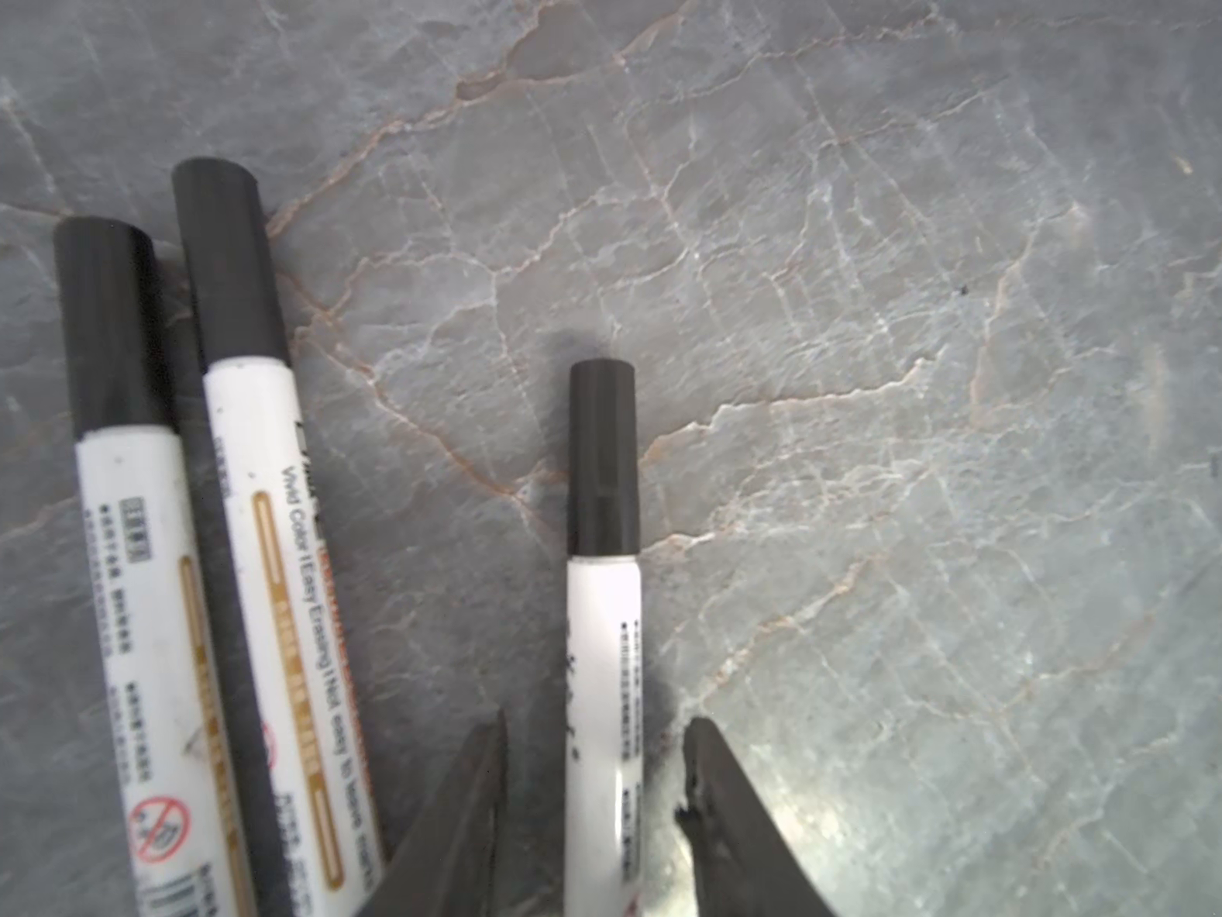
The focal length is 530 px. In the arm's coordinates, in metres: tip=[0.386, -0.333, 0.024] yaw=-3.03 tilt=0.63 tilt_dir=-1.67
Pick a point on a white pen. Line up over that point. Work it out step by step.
White pen: at (188, 854)
Where the gripper would land: (579, 760)
Offset right in the picture ≈ -0.061 m
Offset up in the picture ≈ -0.007 m
Picture right, in the arm's axes = (cos(yaw), sin(yaw)) = (cos(-3.03), sin(-3.03)) = (-0.994, -0.111)
Picture up, in the arm's axes = (-sin(yaw), cos(yaw)) = (0.111, -0.994)
Move = offset right · picture right + offset up · picture up = -0.061 · (-0.994, -0.111) + (-0.007) · (0.111, -0.994) = (0.060, 0.014) m
Target = tip + move = (0.386, -0.333) + (0.060, 0.014) = (0.446, -0.319) m
Length of the move = √(0.060² + 0.014²) = 0.062 m
Already lined up (within 0.02 m)? 0.062 ≥ 0.02, so no
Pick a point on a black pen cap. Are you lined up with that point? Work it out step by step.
Black pen cap: at (219, 211)
Where the gripper would land: (579, 760)
Offset right in the picture ≈ -0.064 m
Offset up in the picture ≈ 0.090 m
Picture right, in the arm's axes = (cos(yaw), sin(yaw)) = (cos(-3.03), sin(-3.03)) = (-0.994, -0.111)
Picture up, in the arm's axes = (-sin(yaw), cos(yaw)) = (0.111, -0.994)
Move = offset right · picture right + offset up · picture up = -0.064 · (-0.994, -0.111) + 0.090 · (0.111, -0.994) = (0.074, -0.082) m
Target = tip + move = (0.386, -0.333) + (0.074, -0.082) = (0.460, -0.415) m
Length of the move = √(0.074² + (-0.082)²) = 0.110 m
Lined up (within 0.02 m)? 0.110 ≥ 0.02, so no
